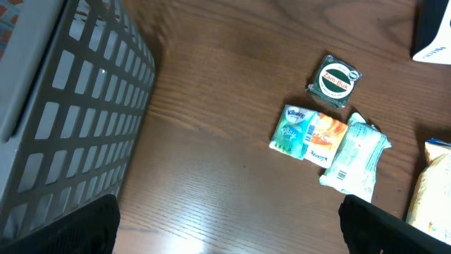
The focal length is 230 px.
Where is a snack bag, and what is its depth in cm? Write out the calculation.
Position in the image: (349, 176)
Edges: (344, 192), (370, 126)
Apparent size = √((370 − 344)² + (192 − 126)²) = 71 px
Real size ≈ 11.0 cm
Depth = focal length × real size / apparent size = 230 × 11.0 / 71 = 35.6 cm
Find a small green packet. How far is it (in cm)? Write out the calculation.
Position in the image: (337, 77)
Edges: (324, 99), (345, 63)
Apparent size = √((345 − 324)² + (99 − 63)²) = 42 px
Real size ≈ 6.5 cm
Depth = focal length × real size / apparent size = 230 × 6.5 / 42 = 35.6 cm
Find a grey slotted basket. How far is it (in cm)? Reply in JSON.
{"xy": [66, 151], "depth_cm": 18.8}
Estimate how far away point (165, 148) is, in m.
0.384
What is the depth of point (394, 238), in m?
0.063
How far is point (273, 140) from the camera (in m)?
0.360
